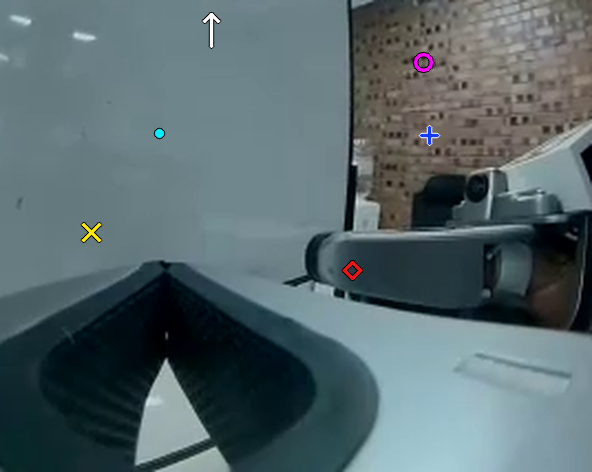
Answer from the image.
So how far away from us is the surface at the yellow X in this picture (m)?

0.504

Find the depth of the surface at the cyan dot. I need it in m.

0.553

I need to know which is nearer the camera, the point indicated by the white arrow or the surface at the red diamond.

surface at the red diamond

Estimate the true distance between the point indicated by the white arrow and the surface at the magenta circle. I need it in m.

2.178

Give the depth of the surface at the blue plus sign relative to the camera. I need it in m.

2.383

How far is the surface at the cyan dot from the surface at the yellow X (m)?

0.218

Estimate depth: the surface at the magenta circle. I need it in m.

2.289

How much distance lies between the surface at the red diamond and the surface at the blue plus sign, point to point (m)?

2.499

